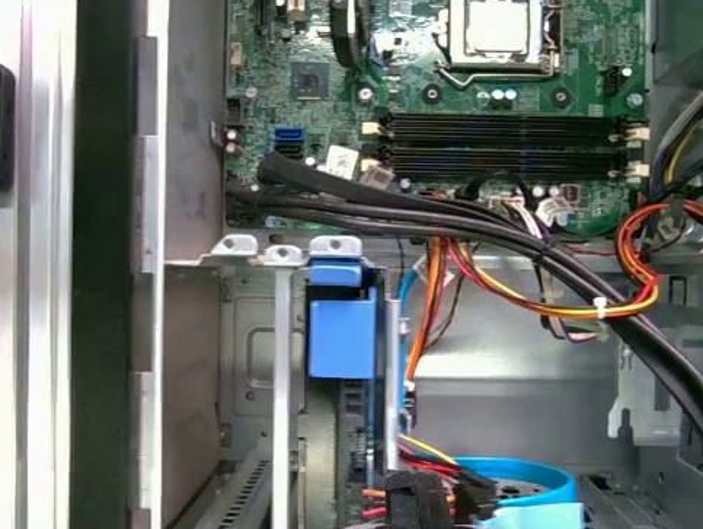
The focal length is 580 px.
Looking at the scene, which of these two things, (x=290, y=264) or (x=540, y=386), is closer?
(x=290, y=264)

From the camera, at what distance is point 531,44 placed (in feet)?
1.066

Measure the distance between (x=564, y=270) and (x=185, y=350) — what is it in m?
0.185

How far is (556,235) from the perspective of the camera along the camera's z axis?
322 mm

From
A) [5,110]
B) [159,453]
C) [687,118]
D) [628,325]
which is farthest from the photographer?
[5,110]

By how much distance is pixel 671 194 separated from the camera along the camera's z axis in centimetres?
31.1

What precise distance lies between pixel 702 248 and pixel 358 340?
225mm

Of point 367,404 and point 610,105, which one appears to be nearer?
point 367,404

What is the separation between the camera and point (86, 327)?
0.598 ft

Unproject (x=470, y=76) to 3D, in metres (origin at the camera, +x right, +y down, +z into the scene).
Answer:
(0.069, -0.108, 0.329)

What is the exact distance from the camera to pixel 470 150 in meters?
0.326

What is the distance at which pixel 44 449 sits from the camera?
362 mm

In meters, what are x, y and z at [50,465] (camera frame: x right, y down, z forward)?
(-0.186, 0.124, 0.362)

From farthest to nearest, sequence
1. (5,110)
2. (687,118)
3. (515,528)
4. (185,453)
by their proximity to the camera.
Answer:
(5,110), (687,118), (185,453), (515,528)

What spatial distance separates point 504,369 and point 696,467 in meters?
0.112

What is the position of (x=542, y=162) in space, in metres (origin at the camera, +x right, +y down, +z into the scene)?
(0.109, -0.058, 0.324)

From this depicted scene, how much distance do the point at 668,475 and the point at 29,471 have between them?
0.374m

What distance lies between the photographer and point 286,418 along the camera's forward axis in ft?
0.651

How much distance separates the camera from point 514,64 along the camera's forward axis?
0.325 m

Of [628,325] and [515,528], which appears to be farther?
[628,325]

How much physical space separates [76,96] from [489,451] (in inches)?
11.30

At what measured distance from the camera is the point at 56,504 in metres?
0.361

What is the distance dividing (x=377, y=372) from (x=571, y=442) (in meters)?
0.199
